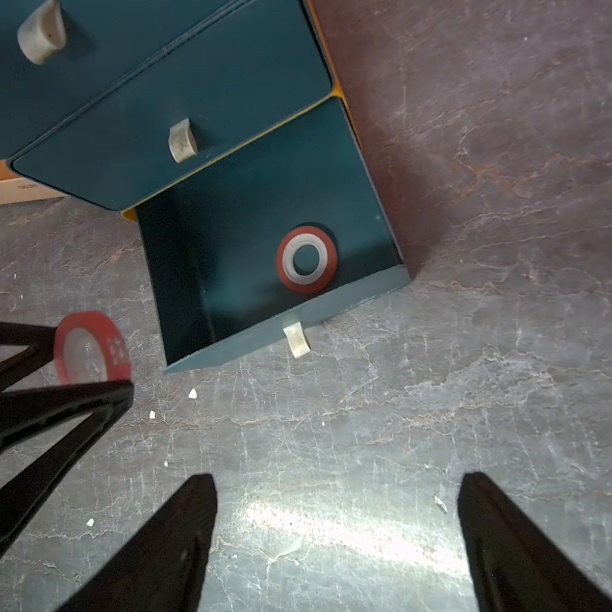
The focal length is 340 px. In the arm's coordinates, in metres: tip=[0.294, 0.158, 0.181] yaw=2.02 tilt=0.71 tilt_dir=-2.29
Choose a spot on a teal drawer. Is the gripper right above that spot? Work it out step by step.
Teal drawer: at (244, 75)
Where the gripper would land: (408, 415)
Gap right in the picture: about -0.067 m
Gap up in the picture: about 0.180 m
Picture right, in the arm's axes = (cos(yaw), sin(yaw)) = (cos(2.02), sin(2.02)) = (-0.434, 0.901)
Picture up, in the arm's axes = (-sin(yaw), cos(yaw)) = (-0.901, -0.434)
Move = gap right * picture right + gap up * picture up = -0.067 * (-0.434, 0.901) + 0.180 * (-0.901, -0.434) = (-0.133, -0.138) m
New position = tip + move = (0.294, 0.158) + (-0.133, -0.138) = (0.161, 0.020) m
Distance to move = sqrt((-0.133)^2 + (-0.138)^2) = 0.192 m
Lined up (within 0.02 m)? 0.192 >= 0.02, so no
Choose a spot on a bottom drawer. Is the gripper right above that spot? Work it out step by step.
Bottom drawer: at (217, 224)
Where the gripper would land: (408, 415)
Gap right in the picture: about -0.170 m
Gap up in the picture: about 0.155 m
Picture right, in the arm's axes = (cos(yaw), sin(yaw)) = (cos(2.02), sin(2.02)) = (-0.434, 0.901)
Picture up, in the arm's axes = (-sin(yaw), cos(yaw)) = (-0.901, -0.434)
Move = gap right * picture right + gap up * picture up = -0.170 * (-0.434, 0.901) + 0.155 * (-0.901, -0.434) = (-0.066, -0.220) m
New position = tip + move = (0.294, 0.158) + (-0.066, -0.220) = (0.228, -0.062) m
Distance to move = sqrt((-0.066)^2 + (-0.220)^2) = 0.230 m
Lined up (within 0.02 m)? 0.230 >= 0.02, so no
